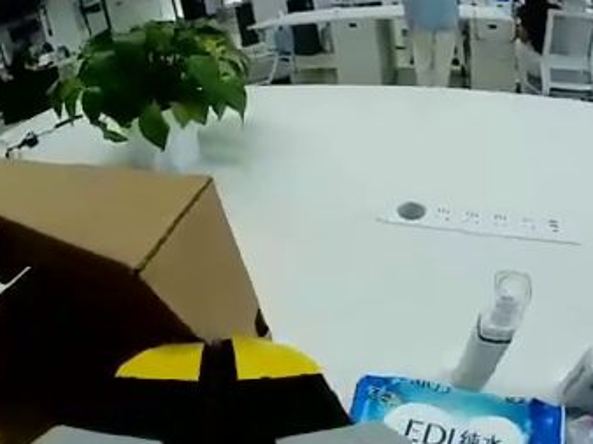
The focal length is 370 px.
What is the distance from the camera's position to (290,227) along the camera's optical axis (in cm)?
49.9

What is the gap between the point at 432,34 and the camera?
2294 millimetres

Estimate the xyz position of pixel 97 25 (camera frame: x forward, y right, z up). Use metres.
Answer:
(4.549, -3.009, 3.058)

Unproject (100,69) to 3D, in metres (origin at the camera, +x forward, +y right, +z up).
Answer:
(0.478, -0.297, 0.235)

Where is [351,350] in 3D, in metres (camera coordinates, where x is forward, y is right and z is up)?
(0.331, 0.055, -0.120)

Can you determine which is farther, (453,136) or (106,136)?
(453,136)

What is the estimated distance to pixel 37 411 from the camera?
0.253 meters

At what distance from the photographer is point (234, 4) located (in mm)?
5023

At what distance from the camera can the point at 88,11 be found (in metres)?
4.371

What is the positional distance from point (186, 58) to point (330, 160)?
0.304 m

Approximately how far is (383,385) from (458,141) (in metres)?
0.541

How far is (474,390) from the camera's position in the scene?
0.852 feet

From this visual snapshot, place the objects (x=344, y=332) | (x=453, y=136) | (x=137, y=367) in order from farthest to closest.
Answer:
(x=453, y=136), (x=344, y=332), (x=137, y=367)

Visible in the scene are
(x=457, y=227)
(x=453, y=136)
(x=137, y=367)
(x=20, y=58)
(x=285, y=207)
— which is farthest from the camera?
(x=20, y=58)

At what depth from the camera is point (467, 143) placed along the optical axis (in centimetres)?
64.7

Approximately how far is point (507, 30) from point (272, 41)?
2947mm

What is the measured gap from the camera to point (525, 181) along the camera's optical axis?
0.517 meters

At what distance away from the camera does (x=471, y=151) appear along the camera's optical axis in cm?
61.5

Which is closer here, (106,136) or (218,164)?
(106,136)

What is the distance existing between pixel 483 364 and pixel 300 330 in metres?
0.181

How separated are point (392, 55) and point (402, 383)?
347.0 centimetres

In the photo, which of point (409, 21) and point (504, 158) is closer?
point (504, 158)

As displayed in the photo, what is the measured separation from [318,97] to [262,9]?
4.811 metres
